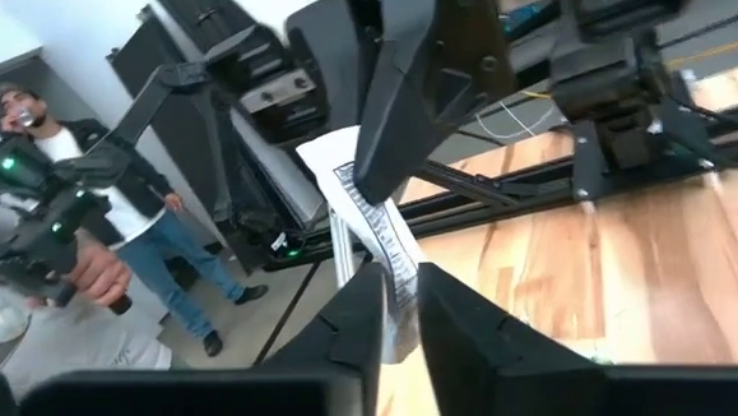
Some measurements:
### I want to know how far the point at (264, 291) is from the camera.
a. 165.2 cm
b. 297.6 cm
b. 297.6 cm

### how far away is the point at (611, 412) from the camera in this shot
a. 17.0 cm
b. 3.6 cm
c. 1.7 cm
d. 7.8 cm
b. 3.6 cm

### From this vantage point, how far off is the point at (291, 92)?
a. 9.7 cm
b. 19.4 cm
b. 19.4 cm

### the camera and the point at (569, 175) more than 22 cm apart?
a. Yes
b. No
a. Yes

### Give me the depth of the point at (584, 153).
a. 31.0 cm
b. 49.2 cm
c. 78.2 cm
b. 49.2 cm

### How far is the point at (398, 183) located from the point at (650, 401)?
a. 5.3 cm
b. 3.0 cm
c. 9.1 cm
c. 9.1 cm

